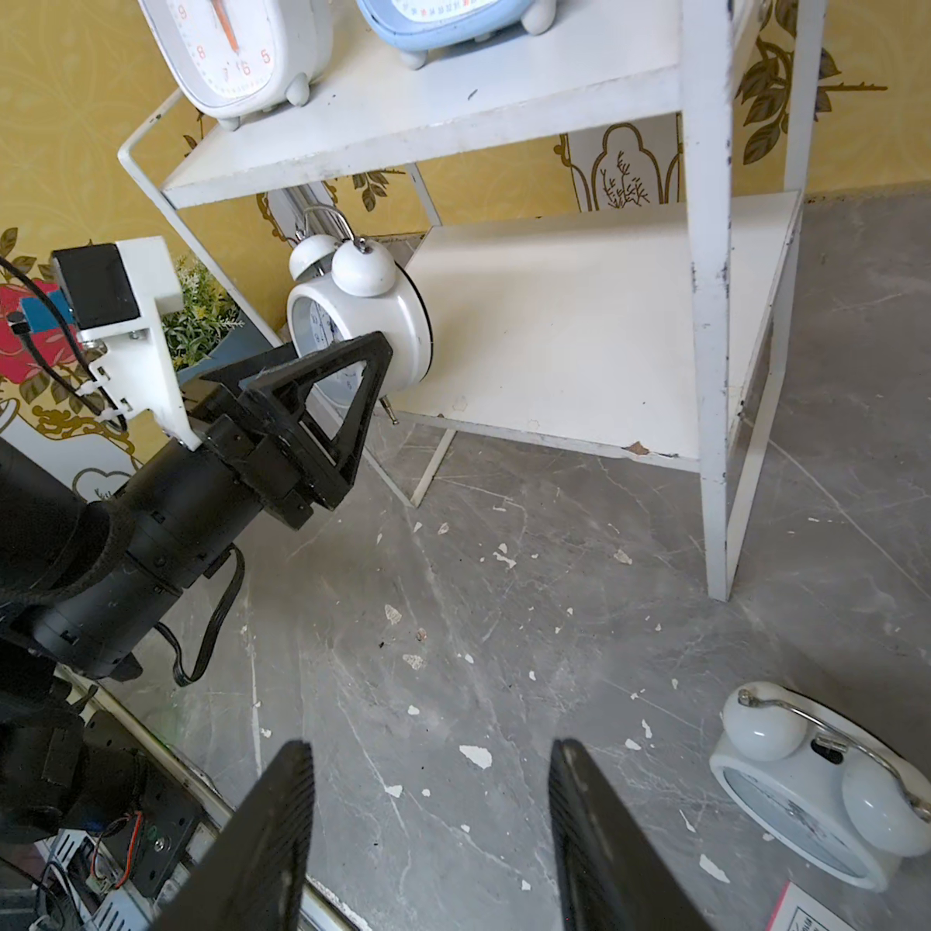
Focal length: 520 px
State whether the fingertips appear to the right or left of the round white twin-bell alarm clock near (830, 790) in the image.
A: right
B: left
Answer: B: left
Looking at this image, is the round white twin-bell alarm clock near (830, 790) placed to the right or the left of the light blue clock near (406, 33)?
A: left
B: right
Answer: B: right
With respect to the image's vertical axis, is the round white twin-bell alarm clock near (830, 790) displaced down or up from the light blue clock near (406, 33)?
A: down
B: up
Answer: A: down
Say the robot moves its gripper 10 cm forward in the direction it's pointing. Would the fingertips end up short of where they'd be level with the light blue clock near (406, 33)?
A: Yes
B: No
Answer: A: Yes
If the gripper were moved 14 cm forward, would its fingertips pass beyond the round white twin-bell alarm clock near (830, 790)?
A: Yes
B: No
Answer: A: Yes
